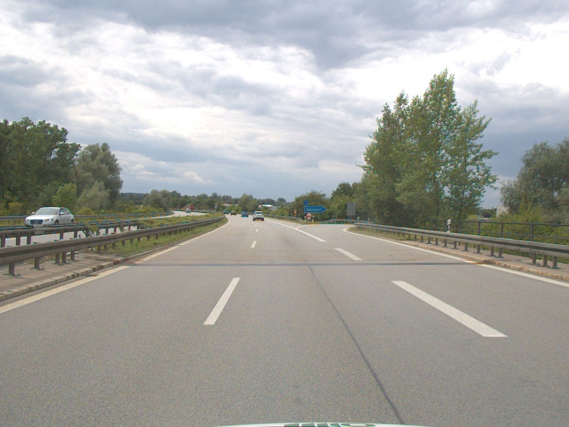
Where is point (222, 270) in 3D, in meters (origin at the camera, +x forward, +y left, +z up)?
(15.91, 1.72, -1.51)

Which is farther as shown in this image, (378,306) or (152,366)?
(378,306)

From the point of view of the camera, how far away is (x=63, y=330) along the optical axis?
25.9 ft

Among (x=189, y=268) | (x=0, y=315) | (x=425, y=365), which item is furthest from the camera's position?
(x=189, y=268)

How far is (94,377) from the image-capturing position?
556 centimetres

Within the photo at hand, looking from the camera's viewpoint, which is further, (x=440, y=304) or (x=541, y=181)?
(x=541, y=181)

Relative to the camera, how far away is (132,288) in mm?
12319

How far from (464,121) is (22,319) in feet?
122

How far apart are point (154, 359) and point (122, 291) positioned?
5.96m

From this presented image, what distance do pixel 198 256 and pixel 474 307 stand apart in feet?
45.5

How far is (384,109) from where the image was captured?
49.5 metres

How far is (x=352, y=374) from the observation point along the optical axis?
5.64 m

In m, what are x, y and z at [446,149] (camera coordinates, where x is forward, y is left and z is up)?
(38.34, -10.90, 4.08)

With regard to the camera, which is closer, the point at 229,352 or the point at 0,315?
the point at 229,352

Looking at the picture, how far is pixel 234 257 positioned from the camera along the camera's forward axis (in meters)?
20.8

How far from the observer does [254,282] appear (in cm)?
1335

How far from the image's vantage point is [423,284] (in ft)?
41.6

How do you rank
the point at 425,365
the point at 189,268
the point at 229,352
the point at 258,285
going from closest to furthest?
the point at 425,365 → the point at 229,352 → the point at 258,285 → the point at 189,268

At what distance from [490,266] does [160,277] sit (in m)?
9.53

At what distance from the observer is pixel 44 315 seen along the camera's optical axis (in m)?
9.03

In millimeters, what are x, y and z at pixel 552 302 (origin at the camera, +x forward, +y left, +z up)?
(9807, -4634, -1469)

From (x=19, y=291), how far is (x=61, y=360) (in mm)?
5526

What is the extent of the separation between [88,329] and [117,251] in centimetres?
1273
